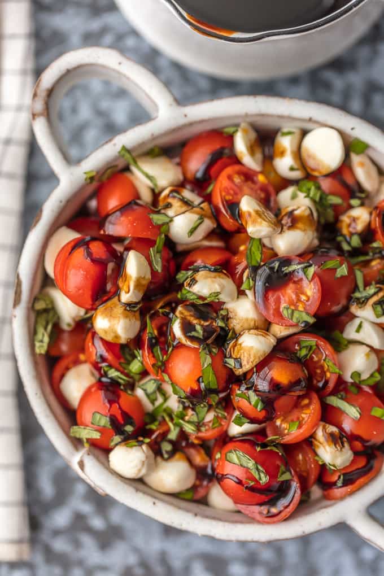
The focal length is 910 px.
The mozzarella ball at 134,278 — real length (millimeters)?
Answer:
19 millimeters
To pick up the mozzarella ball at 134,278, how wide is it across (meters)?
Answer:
0.011 meters
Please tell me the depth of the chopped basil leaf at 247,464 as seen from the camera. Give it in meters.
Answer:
0.347 meters
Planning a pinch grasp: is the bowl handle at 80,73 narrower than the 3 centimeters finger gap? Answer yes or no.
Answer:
No
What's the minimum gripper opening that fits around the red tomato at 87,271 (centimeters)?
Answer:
2.5 centimeters
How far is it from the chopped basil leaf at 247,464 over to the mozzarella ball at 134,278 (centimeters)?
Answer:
8.4 centimeters
